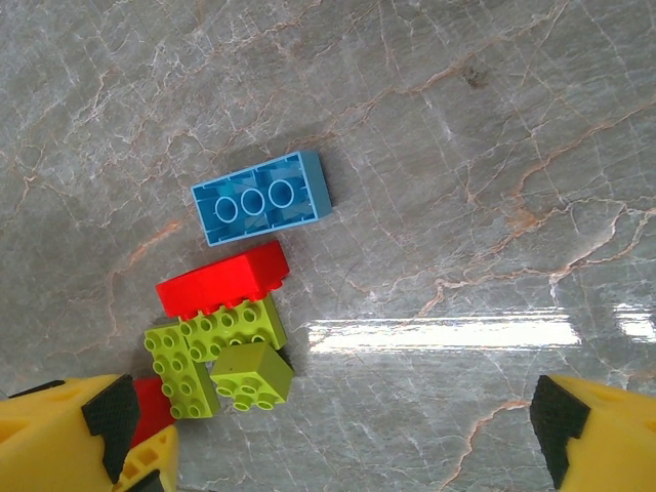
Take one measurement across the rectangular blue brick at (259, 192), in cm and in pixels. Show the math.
Real size ≈ 3.1 cm
Endpoints: (253, 166), (270, 230)
Size in the image = sqrt((270 - 253)^2 + (230 - 166)^2) = 66 px
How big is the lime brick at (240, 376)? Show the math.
Real size ≈ 4.5 cm
Endpoints: (211, 378), (293, 374)
Size in the image = sqrt((293 - 211)^2 + (378 - 374)^2) = 82 px
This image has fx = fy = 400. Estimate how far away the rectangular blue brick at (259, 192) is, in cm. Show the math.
Distance = focal length * real size / size in the image = 400 * 3.1 / 66 = 18.8 cm
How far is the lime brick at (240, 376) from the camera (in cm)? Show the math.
Distance = focal length * real size / size in the image = 400 * 4.5 / 82 = 22.0 cm
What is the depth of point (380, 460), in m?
0.224
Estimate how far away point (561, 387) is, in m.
0.083
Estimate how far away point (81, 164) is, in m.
0.257
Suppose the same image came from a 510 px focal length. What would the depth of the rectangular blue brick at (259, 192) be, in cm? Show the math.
Distance = focal length * real size / size in the image = 510 * 3.1 / 66 = 24.0 cm
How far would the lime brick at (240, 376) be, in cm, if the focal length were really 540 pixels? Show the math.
Distance = focal length * real size / size in the image = 540 * 4.5 / 82 = 29.6 cm
